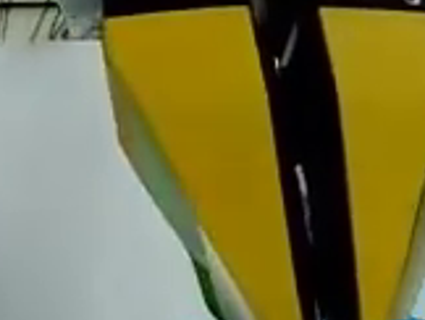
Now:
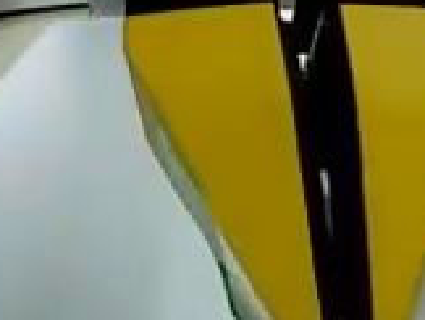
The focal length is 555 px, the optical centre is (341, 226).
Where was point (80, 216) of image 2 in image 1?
out of view
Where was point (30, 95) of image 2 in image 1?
out of view
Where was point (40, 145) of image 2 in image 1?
out of view
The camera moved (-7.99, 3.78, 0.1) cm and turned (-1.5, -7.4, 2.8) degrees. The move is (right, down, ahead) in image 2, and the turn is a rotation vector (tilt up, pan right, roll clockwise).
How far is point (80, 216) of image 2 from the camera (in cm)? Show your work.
Match in image 1: out of view, so can't triangulate
Depth ≈ 27.3 cm
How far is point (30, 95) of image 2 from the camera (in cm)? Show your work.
Match in image 1: out of view, so can't triangulate
Depth ≈ 41.5 cm
